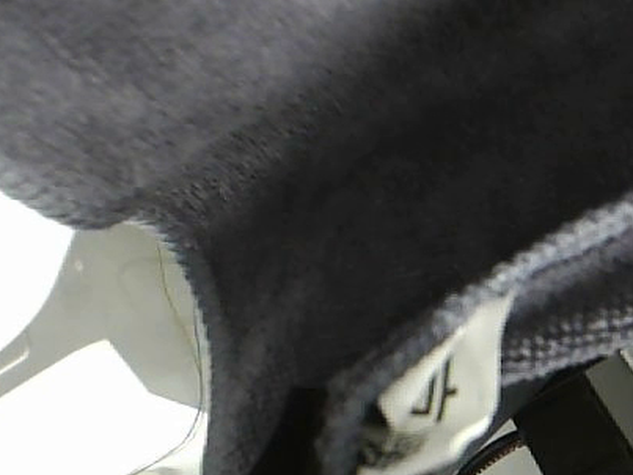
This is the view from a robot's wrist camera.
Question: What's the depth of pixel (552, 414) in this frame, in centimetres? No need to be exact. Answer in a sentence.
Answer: The z-distance from the camera to pixel (552, 414) is 34 centimetres.

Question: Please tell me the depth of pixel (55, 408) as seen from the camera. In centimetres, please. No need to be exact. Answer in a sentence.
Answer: Looking through the camera, pixel (55, 408) is about 84 centimetres away.

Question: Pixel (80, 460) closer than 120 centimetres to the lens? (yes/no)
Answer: yes

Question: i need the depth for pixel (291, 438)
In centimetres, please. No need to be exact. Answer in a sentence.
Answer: The distance between the lens and pixel (291, 438) is 10 centimetres.

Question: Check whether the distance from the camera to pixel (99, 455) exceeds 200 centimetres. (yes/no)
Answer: no

